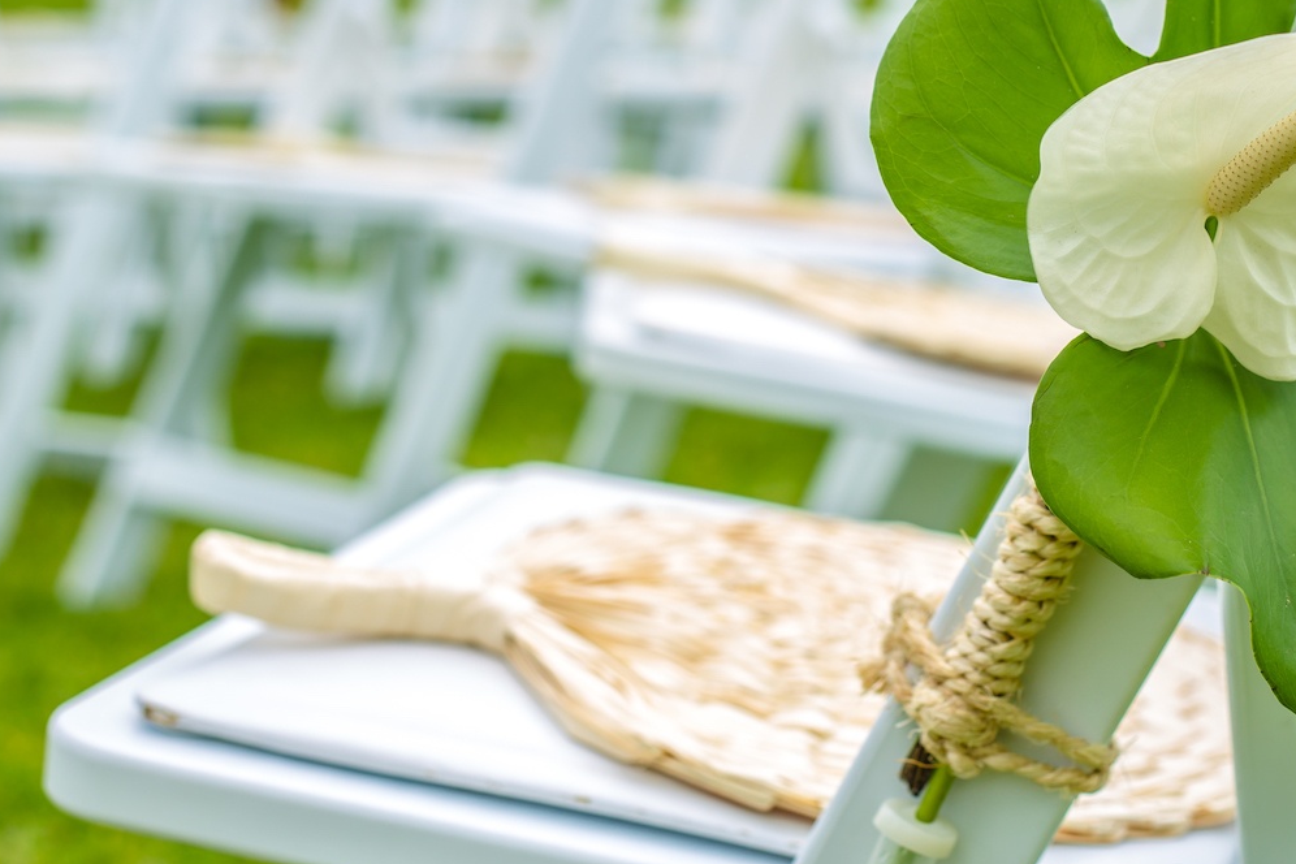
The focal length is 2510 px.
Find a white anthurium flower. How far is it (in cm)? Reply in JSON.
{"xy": [1261, 180], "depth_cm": 58.7}
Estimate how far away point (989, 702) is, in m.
0.643
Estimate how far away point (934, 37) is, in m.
0.622
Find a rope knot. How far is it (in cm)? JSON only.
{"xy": [992, 662], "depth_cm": 64.3}
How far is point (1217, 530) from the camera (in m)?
0.603
